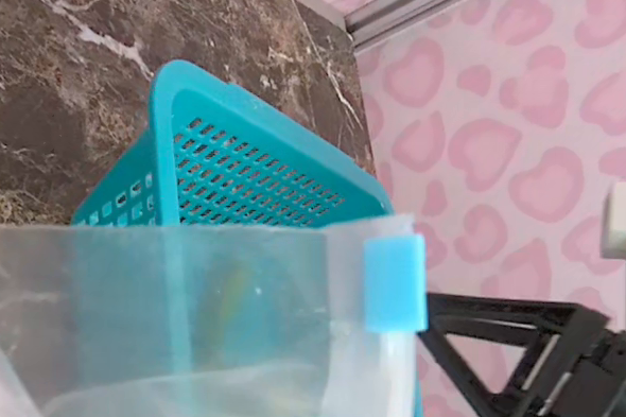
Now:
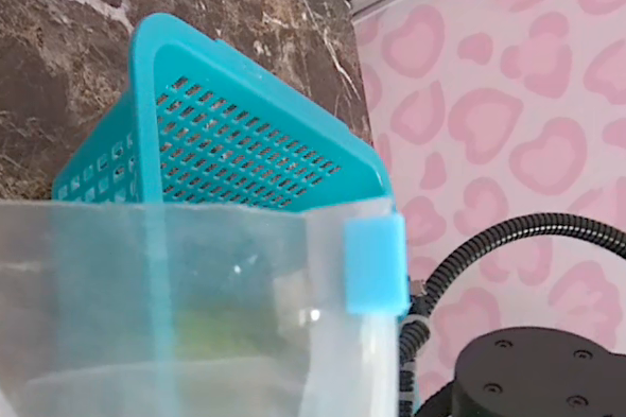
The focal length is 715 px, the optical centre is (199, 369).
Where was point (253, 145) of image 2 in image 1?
[262, 179]
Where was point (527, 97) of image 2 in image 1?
[525, 126]
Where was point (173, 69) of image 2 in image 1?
[189, 111]
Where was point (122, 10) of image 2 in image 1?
[135, 48]
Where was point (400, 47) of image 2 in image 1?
[401, 78]
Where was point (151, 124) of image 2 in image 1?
[169, 163]
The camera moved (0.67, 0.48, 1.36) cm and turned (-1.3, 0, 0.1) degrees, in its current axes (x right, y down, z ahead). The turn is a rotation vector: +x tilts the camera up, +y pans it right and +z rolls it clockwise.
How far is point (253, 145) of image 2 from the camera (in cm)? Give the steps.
Match in image 1: (262, 179)
Lens distortion: small, but non-square pixels can throw off triangulation
Estimated depth ≈ 43.4 cm
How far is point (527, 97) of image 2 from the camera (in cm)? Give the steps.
Match in image 1: (525, 126)
Lens distortion: small, but non-square pixels can throw off triangulation
Estimated depth ≈ 73.8 cm
